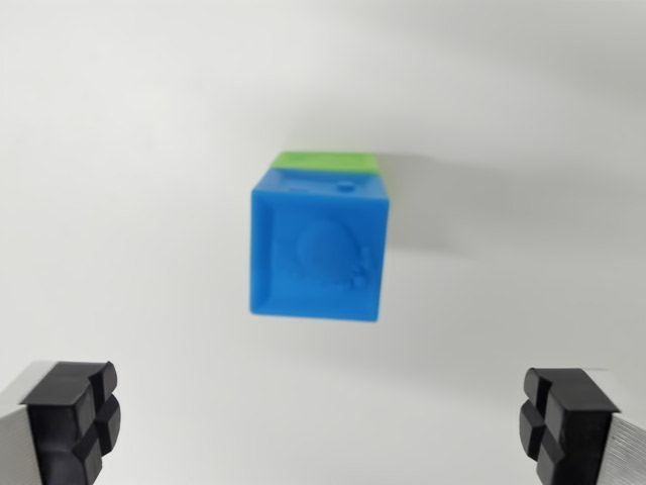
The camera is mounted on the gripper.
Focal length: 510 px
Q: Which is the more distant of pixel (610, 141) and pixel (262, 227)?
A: pixel (610, 141)
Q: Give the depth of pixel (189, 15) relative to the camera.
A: approx. 276 millimetres
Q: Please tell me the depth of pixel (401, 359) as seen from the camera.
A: approx. 333 millimetres
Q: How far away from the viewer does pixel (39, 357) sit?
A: approx. 335 millimetres
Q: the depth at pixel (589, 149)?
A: approx. 294 millimetres
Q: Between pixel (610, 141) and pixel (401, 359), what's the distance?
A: approx. 179 millimetres
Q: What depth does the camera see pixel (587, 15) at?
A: approx. 274 millimetres
